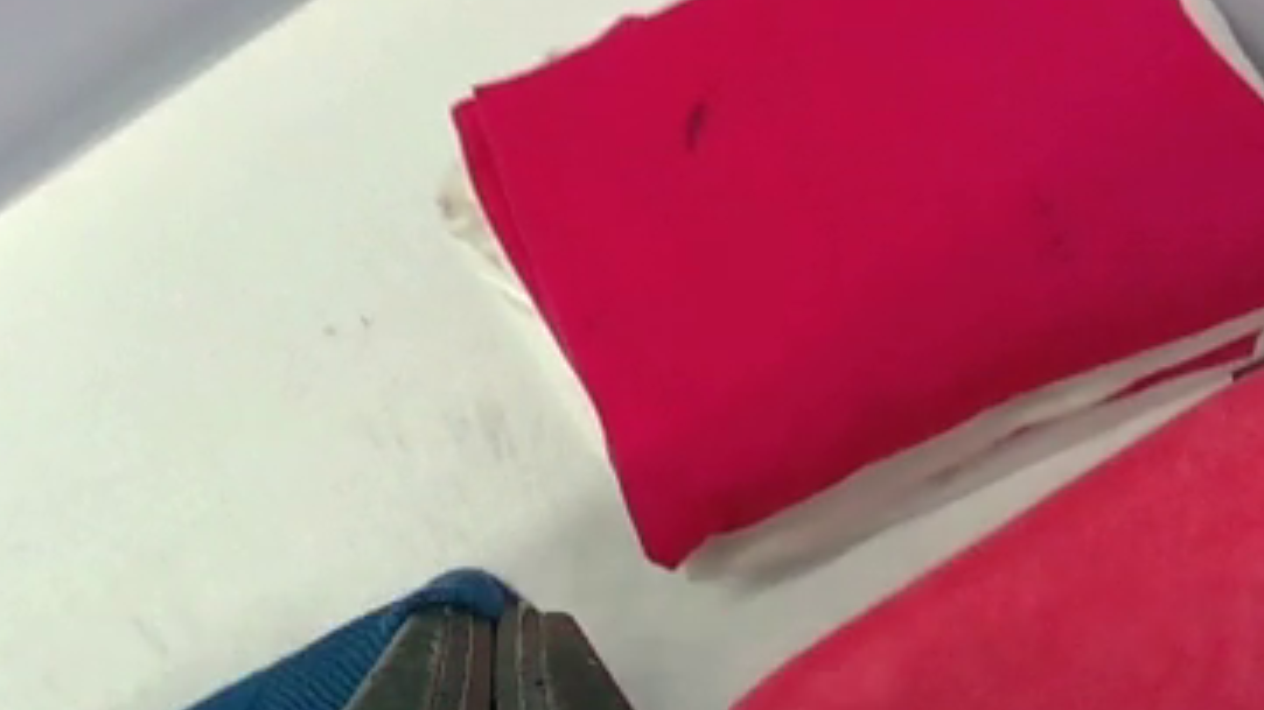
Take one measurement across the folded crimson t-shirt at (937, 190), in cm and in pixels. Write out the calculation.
Physical span: about 24.3 cm
Opposite edges: (580, 373), (1235, 38)
Span in pixels = sqrt((1235 - 580)^2 + (373 - 38)^2) = 736 px
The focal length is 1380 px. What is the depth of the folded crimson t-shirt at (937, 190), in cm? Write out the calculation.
Depth = focal length * physical span / span in pixels = 1380 * 24.3 / 736 = 45.6 cm
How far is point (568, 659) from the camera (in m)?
0.120
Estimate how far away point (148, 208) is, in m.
0.649
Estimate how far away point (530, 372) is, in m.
0.554
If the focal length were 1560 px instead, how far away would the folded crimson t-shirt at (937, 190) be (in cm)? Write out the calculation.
Depth = focal length * physical span / span in pixels = 1560 * 24.3 / 736 = 51.5 cm
